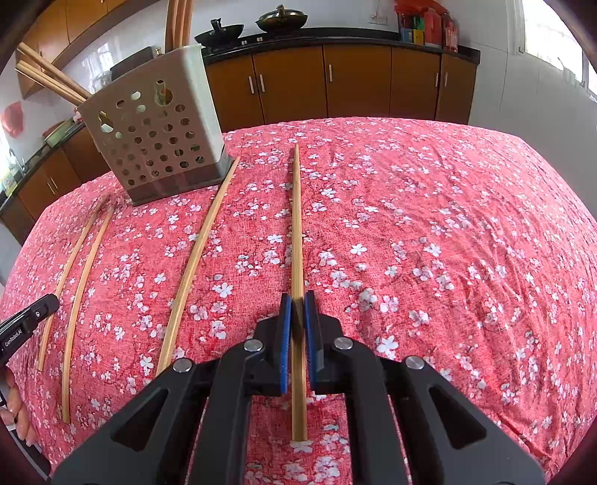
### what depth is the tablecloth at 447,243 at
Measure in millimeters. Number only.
144

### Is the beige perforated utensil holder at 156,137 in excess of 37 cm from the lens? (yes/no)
No.

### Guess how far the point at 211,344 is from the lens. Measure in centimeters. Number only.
11.6

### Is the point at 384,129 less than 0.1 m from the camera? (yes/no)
No.

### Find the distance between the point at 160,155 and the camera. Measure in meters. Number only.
0.183

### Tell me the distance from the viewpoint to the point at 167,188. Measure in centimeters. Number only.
21.4

